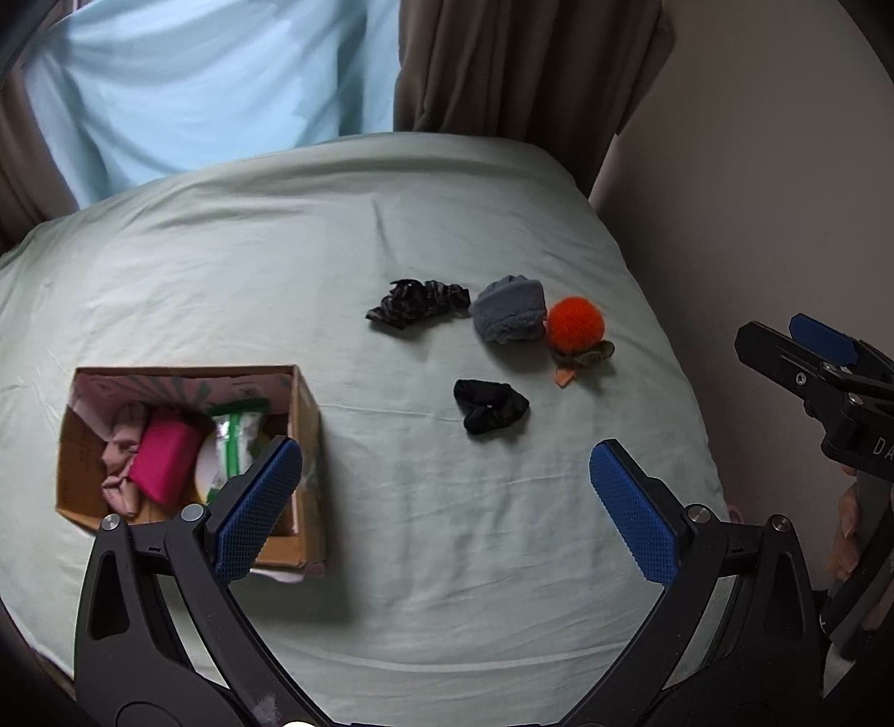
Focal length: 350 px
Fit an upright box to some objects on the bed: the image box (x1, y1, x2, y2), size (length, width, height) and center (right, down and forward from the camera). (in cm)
1. black scrunchie: [454, 380, 529, 435], [7.6, 4.8, 2.8], [4.6, 4.7, 35.1] cm
2. gray fabric hat: [469, 275, 546, 343], [7.5, 6.0, 6.7], [6.8, -5.1, 38.2] cm
3. orange pom-pom: [546, 296, 605, 355], [6.3, 5.9, 5.7], [14.7, -3.5, 38.9] cm
4. black scrunchie: [366, 279, 470, 329], [12.0, 4.2, 4.0], [-3.3, -7.3, 39.8] cm

